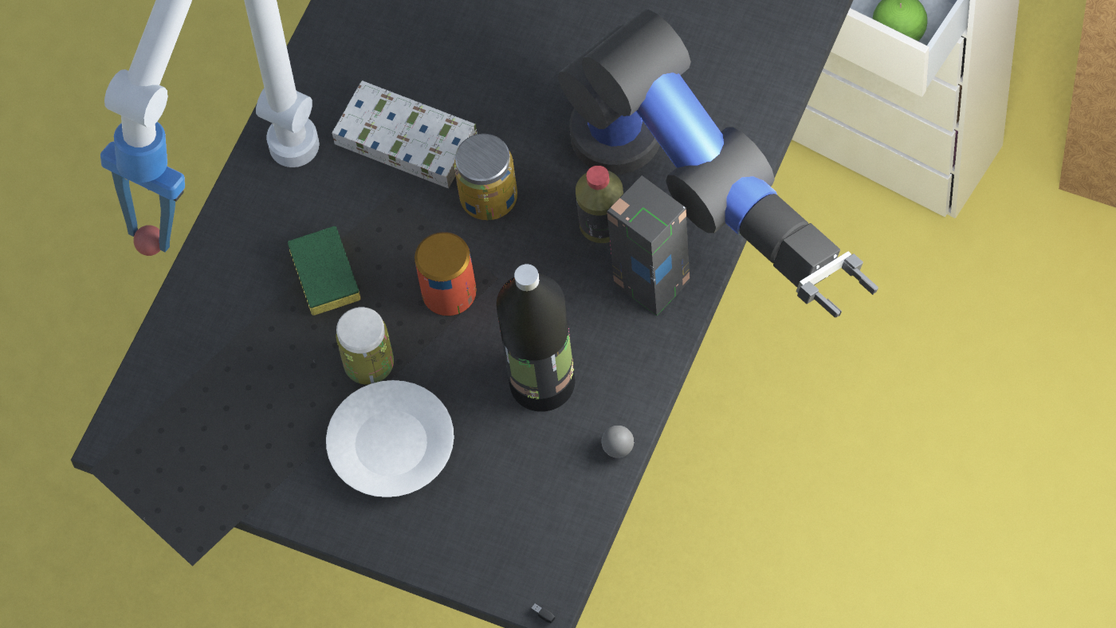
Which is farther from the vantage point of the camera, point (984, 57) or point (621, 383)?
point (984, 57)

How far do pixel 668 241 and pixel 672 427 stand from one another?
102.8 centimetres

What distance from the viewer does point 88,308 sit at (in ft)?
18.31

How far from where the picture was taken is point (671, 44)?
4411 millimetres

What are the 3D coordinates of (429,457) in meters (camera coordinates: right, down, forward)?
(-0.170, 0.189, 4.488)

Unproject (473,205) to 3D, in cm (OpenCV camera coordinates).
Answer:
(-11.4, -14.8, 461.6)

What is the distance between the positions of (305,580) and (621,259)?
3.543 ft

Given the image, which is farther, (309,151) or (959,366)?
(959,366)

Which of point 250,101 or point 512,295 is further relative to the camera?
point 250,101

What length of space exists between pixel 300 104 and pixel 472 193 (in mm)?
262

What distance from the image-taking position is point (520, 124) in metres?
4.72

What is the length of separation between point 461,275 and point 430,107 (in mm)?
311

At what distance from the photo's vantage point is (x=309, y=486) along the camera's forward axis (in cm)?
448.8

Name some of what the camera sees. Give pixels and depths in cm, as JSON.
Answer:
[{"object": "jar", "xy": [485, 177], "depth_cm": 455.5}]

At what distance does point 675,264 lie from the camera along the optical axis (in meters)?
4.51

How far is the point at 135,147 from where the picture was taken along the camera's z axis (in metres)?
4.21

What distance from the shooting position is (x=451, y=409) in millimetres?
4527

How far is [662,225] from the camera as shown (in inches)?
173.06
